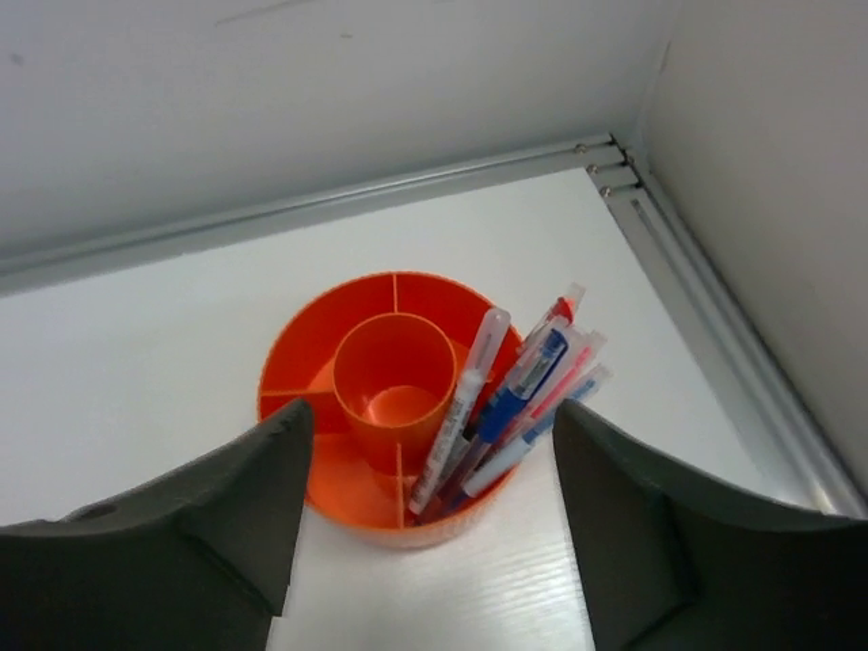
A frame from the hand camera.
(1) What distance is the round orange tub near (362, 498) from the robot's fingertips? Tell me briefly.
Solution: About 20.4 cm from the round orange tub.
